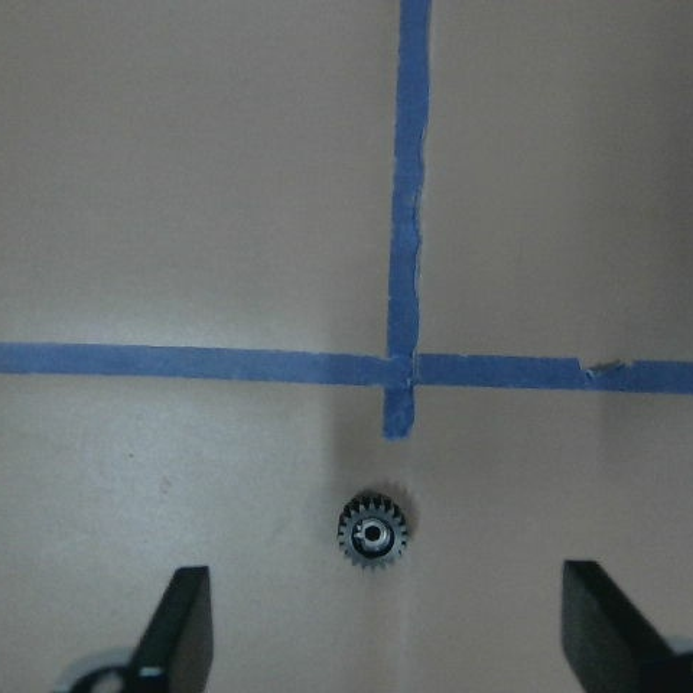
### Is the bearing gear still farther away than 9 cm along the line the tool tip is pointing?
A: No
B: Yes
A

